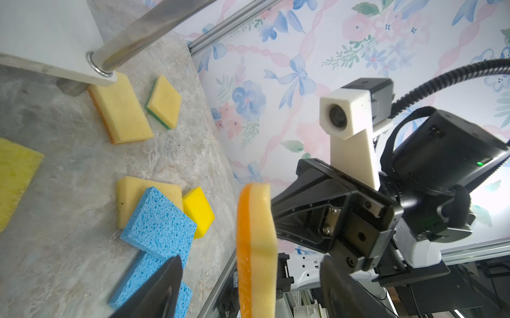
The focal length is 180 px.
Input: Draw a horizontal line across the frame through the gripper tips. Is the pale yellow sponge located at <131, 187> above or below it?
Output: above
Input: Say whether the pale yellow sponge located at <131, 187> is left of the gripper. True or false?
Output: true
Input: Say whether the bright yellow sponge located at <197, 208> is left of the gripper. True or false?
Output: true
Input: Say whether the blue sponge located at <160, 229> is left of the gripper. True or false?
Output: true
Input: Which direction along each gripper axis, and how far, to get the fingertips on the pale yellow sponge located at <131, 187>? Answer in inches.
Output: left by 6.9in, down by 2.4in, forward by 6.5in
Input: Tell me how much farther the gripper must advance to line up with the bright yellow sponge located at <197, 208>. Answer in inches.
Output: 9.6in
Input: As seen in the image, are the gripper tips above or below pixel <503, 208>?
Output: below
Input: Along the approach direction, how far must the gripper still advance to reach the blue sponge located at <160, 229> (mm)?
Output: 142mm
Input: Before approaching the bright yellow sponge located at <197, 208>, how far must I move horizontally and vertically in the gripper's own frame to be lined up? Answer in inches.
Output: left by 4.4in, down by 6.5in
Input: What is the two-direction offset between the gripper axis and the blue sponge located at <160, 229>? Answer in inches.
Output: left by 5.3in, down by 4.7in
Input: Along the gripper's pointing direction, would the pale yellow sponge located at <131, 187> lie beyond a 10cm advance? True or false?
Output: true
